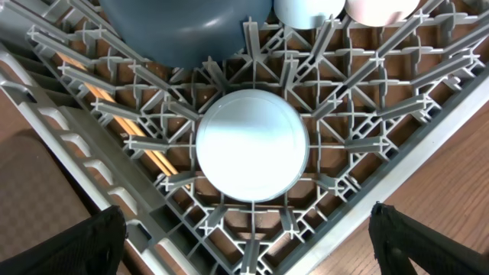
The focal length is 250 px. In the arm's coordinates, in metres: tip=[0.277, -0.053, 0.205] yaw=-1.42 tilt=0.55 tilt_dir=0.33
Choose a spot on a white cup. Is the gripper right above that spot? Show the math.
White cup: at (302, 14)
Going straight down, the gripper lands at: (258, 191)
Error right in the picture ≈ 0.045 m
Error up in the picture ≈ 0.173 m
Picture right, in the arm's axes = (cos(yaw), sin(yaw)) = (cos(-1.42), sin(-1.42)) = (0.150, -0.989)
Picture up, in the arm's axes = (-sin(yaw), cos(yaw)) = (0.989, 0.150)
Move = error right × picture right + error up × picture up = 0.045 × (0.150, -0.989) + 0.173 × (0.989, 0.150) = (0.178, -0.019) m
New position = tip + move = (0.277, -0.053) + (0.178, -0.019) = (0.455, -0.072) m
Length of the move = √(0.178² + (-0.019)²) = 0.179 m
Lined up (within 0.02 m)? 0.179 ≥ 0.02, so no
